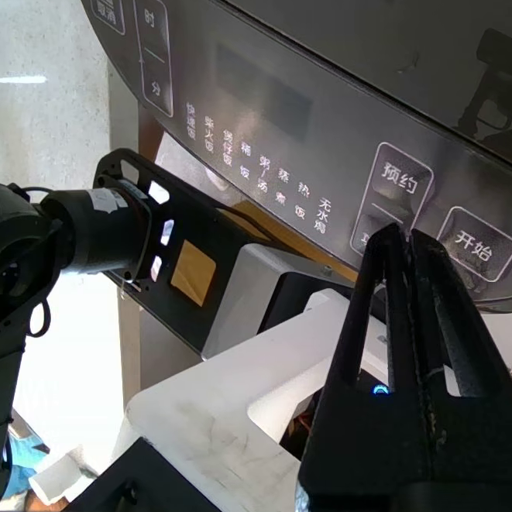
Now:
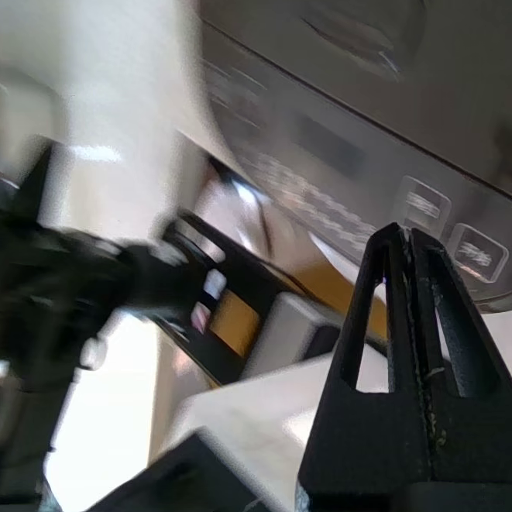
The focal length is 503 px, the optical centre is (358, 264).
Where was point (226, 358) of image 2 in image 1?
[185, 308]
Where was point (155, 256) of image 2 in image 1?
[91, 208]
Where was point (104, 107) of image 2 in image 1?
[14, 23]
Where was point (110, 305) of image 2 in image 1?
[49, 267]
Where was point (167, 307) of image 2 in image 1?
[116, 262]
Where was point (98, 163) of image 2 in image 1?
[18, 93]
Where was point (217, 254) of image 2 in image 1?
[164, 198]
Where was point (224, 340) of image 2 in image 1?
[181, 290]
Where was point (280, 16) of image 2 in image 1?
out of view
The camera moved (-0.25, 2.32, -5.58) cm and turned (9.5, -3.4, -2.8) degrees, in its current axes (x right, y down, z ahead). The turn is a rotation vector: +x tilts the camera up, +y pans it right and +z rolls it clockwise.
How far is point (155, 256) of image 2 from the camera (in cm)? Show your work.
In image 1: (91, 208)
Lens distortion: small
With the camera's turn undone = (91, 208) rotated by (-9.5, 3.4, 2.8) degrees = (131, 280)
Shift in x = 131 - 155 = -24 px
Pixels from centre = 131 - 358 = -227 px
Depth = (focal length × move right - pixels from centre × move ahead) / shift = (503 × (-0.25) - (-227) × (-5.58)) / (-24) = (-125.75 - 1266.66) / (-24) = -1392.41 / (-24) = 58.0 cm
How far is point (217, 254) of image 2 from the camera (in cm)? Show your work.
In image 1: (164, 198)
Lens distortion: small
With the camera's turn undone = (164, 198) rotated by (-9.5, 3.4, 2.8) degrees = (201, 274)
Shift in y = 274 - 254 = 20 px
Pixels from centre = 274 - 264 = 10 px
Depth = (focal length × move down - pixels from centre × move ahead) / shift = (503 × 2.32 - 10 × (-5.58)) / 20 = (1166.96 - (-55.8)) / 20 = 1222.76 / 20 = 61.1 cm
